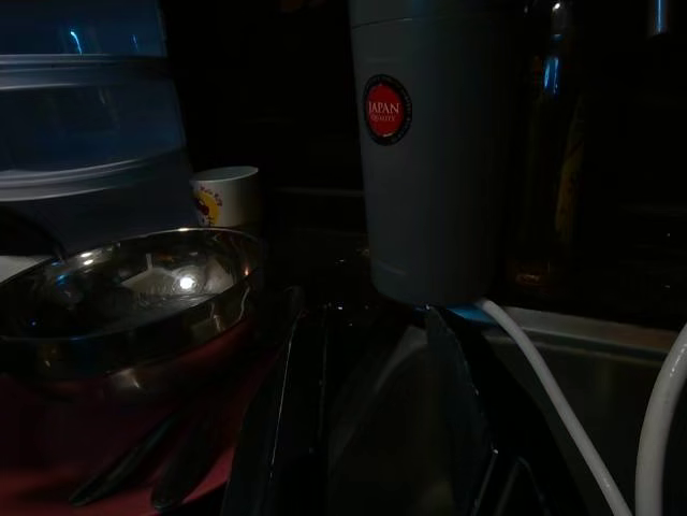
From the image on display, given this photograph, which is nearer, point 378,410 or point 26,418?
point 26,418

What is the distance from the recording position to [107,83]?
0.43 m

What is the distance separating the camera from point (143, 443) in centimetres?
22.8

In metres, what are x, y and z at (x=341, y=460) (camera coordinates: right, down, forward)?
(-0.002, 0.138, 0.281)

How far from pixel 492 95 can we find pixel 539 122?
2.33 inches

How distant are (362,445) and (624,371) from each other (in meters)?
0.21

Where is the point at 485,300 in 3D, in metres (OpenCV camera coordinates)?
(0.119, 0.041, 0.362)

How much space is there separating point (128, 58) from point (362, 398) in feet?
1.34

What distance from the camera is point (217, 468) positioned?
20.4cm

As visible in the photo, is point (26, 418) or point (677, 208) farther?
point (677, 208)

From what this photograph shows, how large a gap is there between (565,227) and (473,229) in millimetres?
88

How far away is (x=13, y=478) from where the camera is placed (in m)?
0.21

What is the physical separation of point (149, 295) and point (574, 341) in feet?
1.08

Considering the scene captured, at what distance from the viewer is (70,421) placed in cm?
25.0

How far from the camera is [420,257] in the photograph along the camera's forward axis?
13.31 inches

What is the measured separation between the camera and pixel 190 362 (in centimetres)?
23.6

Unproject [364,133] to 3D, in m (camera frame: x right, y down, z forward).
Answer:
(0.015, -0.090, 0.327)

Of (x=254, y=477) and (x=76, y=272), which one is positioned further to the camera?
(x=76, y=272)

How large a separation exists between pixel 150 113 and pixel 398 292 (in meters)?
0.36

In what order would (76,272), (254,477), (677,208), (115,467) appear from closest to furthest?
(254,477)
(115,467)
(76,272)
(677,208)

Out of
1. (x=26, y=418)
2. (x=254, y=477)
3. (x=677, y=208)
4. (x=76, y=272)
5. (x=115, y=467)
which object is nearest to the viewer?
(x=254, y=477)

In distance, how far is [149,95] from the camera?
484 mm

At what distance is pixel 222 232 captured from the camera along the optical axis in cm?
31.9
